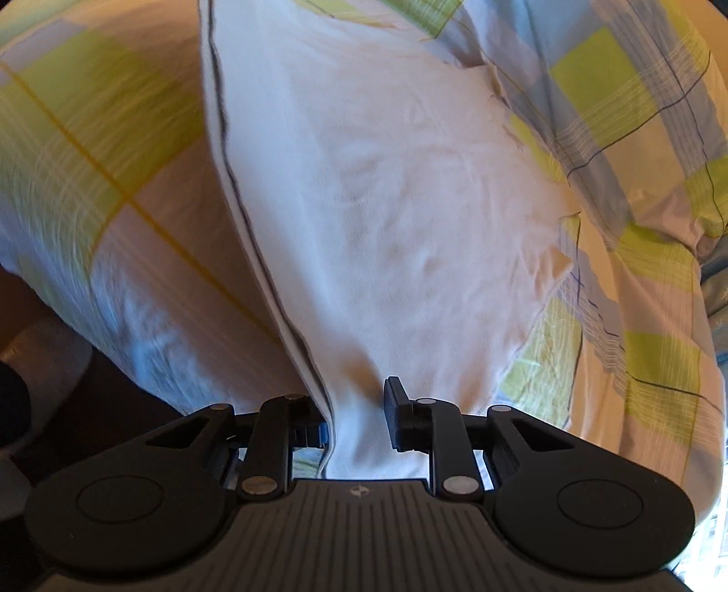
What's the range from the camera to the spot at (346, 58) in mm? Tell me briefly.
230 mm from the camera.
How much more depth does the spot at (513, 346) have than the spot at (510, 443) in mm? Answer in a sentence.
The spot at (513, 346) sits 169 mm further back.
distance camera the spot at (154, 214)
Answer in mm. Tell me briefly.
Maybe 137 mm.
